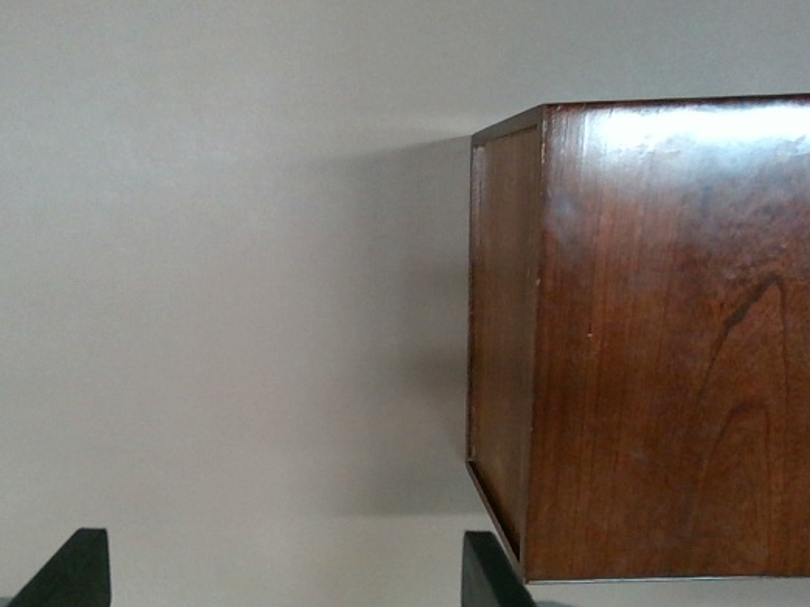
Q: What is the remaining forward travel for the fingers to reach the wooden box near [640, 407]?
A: about 0.256 meters
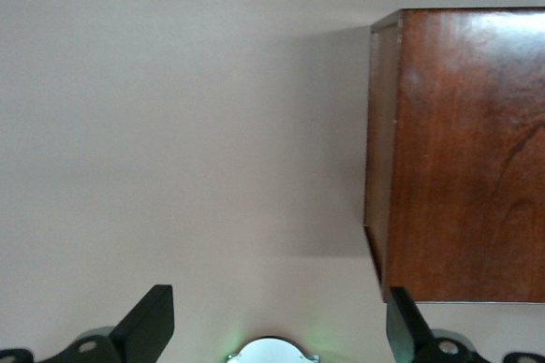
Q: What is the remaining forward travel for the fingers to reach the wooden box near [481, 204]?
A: about 0.251 meters
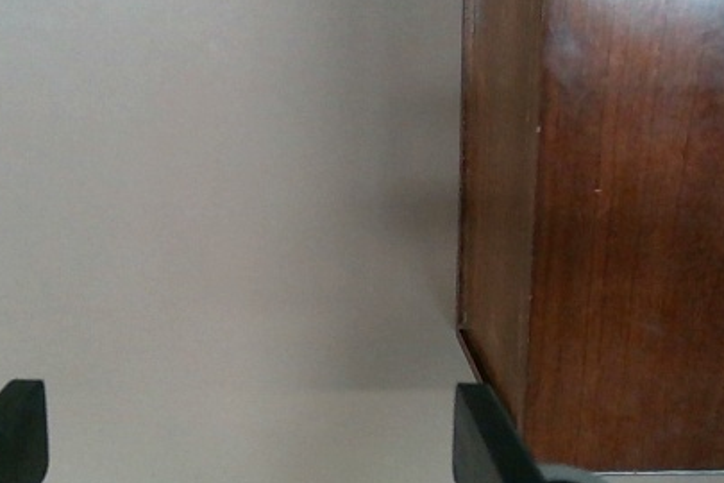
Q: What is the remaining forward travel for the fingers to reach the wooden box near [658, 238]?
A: about 0.253 meters
